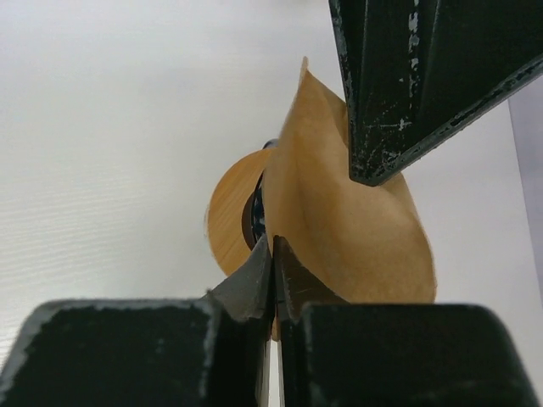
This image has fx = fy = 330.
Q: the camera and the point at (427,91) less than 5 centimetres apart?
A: No
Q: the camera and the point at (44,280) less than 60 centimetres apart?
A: Yes
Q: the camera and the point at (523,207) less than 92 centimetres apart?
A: Yes
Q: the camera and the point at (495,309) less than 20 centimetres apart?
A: No
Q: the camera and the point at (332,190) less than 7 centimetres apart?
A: No
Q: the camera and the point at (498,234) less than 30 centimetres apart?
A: No
